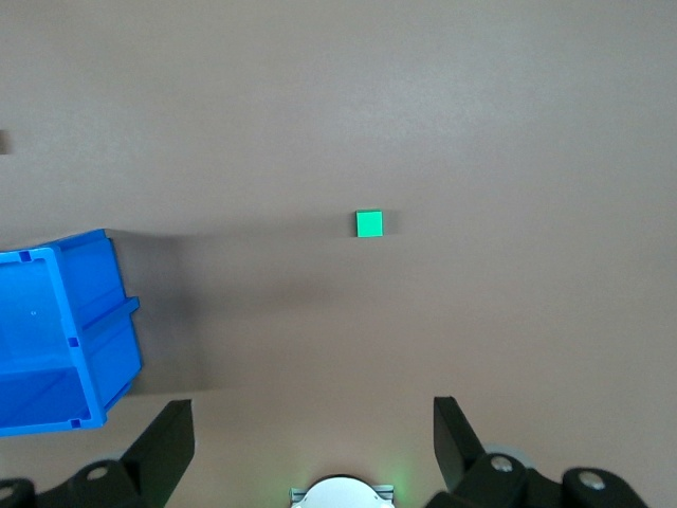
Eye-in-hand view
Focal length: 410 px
Tool tip moves 90 cm along its heading. Still short of the green cube at pixel column 370, row 219 afterwards? Format: JSON
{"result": false}
In the camera on the hand, the green cube at pixel column 370, row 219 is how much up or down from the gripper center line, in centimetres? Format: JSON Use signs: + is up.
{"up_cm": 6.2}
How much do the fingers need to go left or right to get in line with the green cube at pixel column 370, row 219, in centimetres? Format: JSON Count right as positive.
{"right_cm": 5.7}
